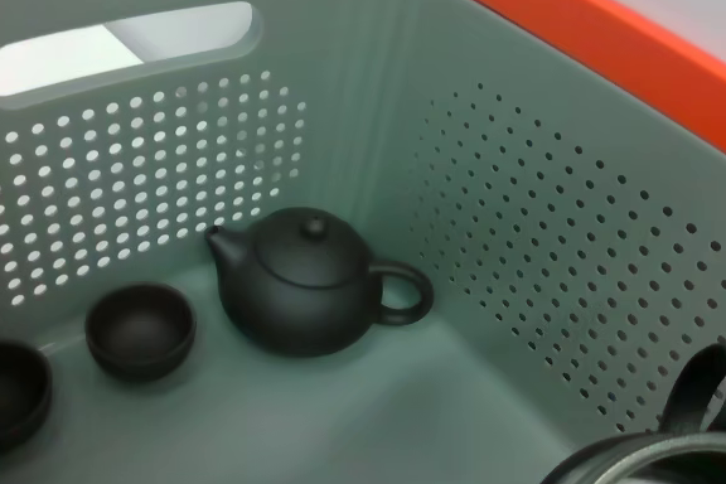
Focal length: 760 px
Would the black clay teapot @ (300,291) go between two walls 4.2 centimetres apart? Reply YES or NO.
Answer:
NO
What is the true 3D distance from the grey-green perforated storage bin @ (380,100) to the black clay teapot @ (300,291) (cm)? No need to be exact.
Answer:
11 centimetres
Guess how far the grey-green perforated storage bin @ (380,100) is from the lens. In cm, please. No need to be exact.
Answer:
39 centimetres
